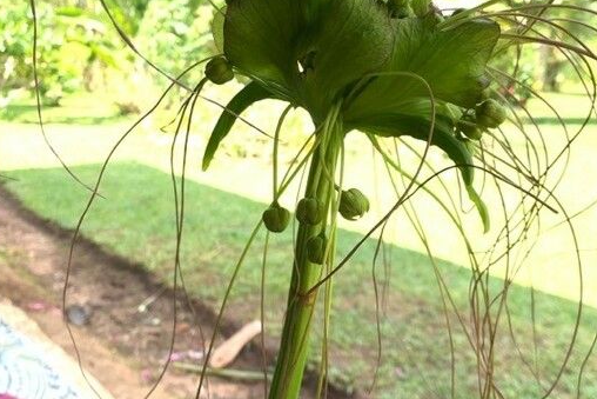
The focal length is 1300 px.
[request] Range to the green bract at pixel (x=354, y=46)? Measure in mm.
[reply] Roughly 883 millimetres.
